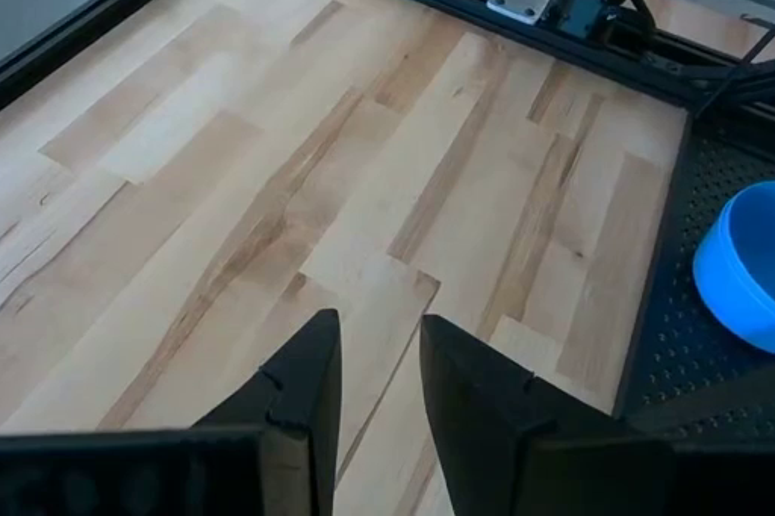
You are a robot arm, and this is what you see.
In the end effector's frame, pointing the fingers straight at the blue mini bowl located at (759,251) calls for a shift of 29 centimetres right and 7 centimetres down.
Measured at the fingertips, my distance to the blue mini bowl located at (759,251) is 38 centimetres.
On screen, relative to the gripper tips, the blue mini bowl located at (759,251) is higher.
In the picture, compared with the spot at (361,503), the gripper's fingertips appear higher.
